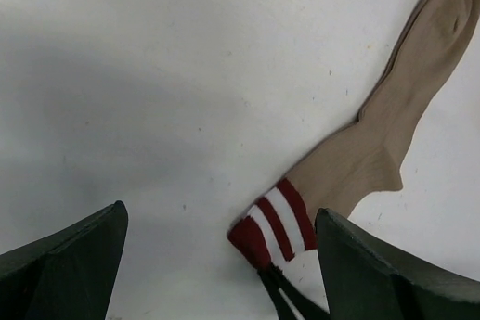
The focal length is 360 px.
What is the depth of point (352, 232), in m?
0.112
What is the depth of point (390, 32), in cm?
28.6
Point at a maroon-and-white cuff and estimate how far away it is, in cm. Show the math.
Pixel: (276, 229)
Edge pixels: (246, 257), (305, 208)
Span in the image = sqrt((305 - 246)^2 + (257 - 208)^2) = 77 px
Real span: about 6.1 cm
Depth = focal length * real span / span in the image = 360 * 6.1 / 77 = 28.5 cm
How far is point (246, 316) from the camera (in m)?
0.301
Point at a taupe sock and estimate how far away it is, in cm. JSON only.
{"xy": [356, 163], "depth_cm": 31.1}
